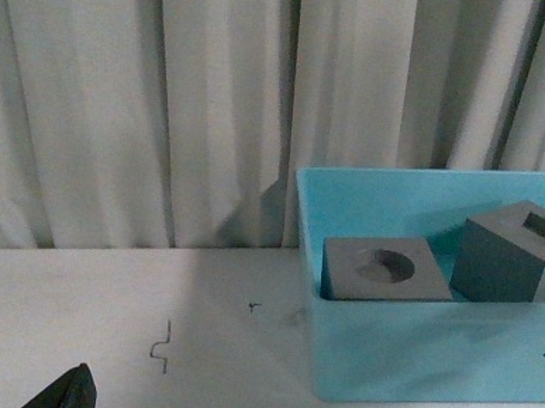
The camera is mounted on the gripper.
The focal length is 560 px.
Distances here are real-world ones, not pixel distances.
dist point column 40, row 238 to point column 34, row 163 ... 96 millimeters
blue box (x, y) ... column 444, row 346
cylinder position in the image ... cylinder not found
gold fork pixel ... not found
